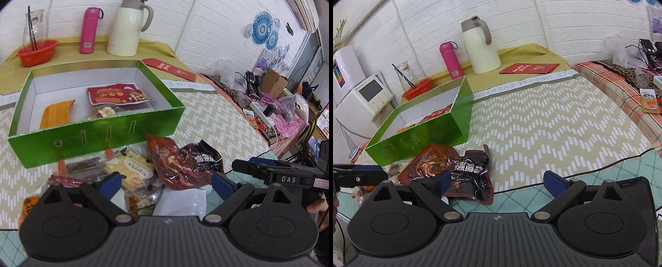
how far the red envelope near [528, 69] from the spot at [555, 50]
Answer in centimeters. Close to 31cm.
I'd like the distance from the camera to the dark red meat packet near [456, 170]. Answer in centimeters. Looks like 20cm.
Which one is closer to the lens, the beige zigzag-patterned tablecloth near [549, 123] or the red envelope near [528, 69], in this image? Should be the beige zigzag-patterned tablecloth.
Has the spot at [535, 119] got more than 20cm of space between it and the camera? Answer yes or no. yes
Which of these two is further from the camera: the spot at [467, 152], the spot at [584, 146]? The spot at [467, 152], it's more distant.
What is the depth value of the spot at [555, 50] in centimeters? The camera is 65cm from the spot at [555, 50].
